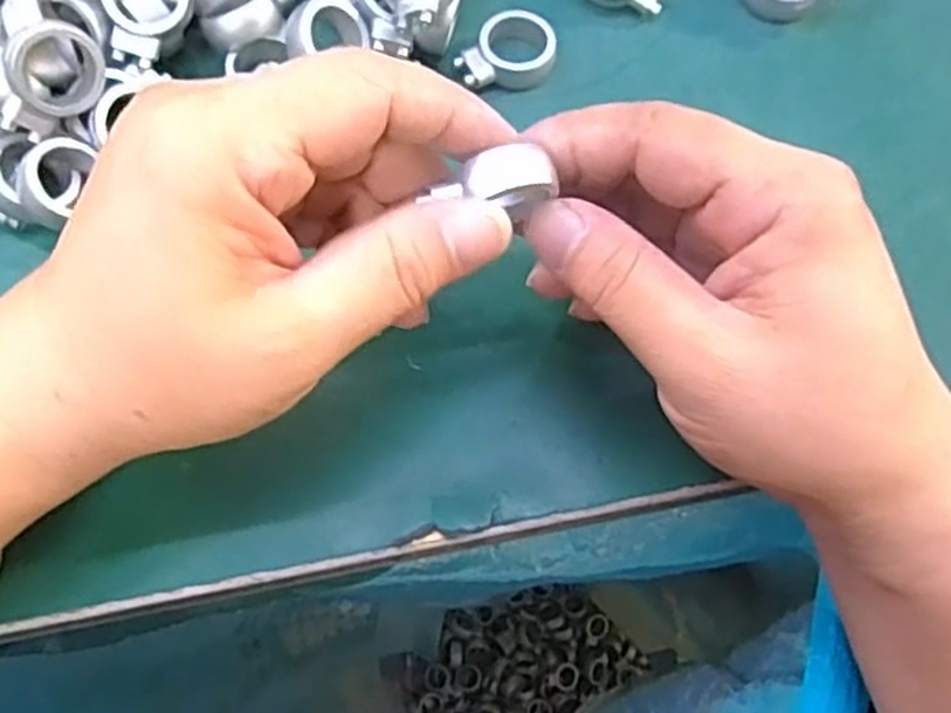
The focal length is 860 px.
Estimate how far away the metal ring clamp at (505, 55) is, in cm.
28.4
